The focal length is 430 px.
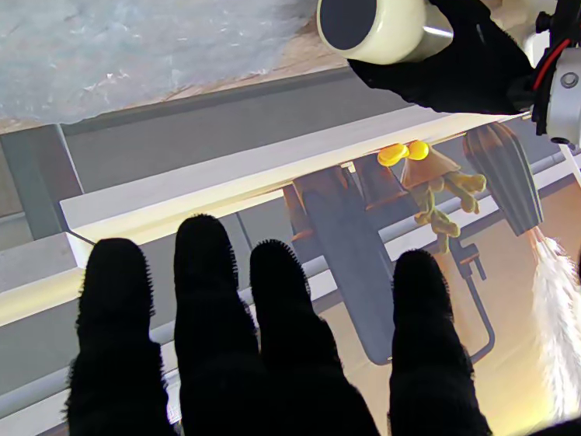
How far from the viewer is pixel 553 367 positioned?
2.021 feet

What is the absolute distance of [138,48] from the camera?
14.03 inches

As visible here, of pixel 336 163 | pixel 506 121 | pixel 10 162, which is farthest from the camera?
pixel 506 121

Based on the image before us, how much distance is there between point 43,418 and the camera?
0.399m

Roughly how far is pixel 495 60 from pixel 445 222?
1.012 ft

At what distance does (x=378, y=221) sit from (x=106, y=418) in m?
0.505

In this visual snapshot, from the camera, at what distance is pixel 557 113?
30.9 cm

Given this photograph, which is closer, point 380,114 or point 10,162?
point 10,162

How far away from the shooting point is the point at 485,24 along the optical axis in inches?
12.98

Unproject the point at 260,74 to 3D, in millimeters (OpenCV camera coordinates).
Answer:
(-36, -177, 520)

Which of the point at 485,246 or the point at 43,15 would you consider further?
the point at 485,246

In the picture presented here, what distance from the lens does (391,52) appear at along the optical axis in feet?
1.123

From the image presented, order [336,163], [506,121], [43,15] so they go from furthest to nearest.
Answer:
[506,121] > [336,163] > [43,15]

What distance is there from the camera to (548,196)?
2.342 ft

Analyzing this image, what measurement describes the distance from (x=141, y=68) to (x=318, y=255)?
0.930 ft

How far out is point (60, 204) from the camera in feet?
1.472

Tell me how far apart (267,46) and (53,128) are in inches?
9.64

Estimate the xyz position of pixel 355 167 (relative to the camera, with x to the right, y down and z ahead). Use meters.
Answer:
(0.090, -0.069, 0.574)

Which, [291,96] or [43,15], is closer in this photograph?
[43,15]

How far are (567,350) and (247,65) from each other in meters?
0.629

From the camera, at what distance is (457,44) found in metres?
0.339

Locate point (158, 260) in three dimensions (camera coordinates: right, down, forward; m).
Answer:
(-0.141, 0.045, 0.466)

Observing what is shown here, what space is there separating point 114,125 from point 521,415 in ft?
2.126
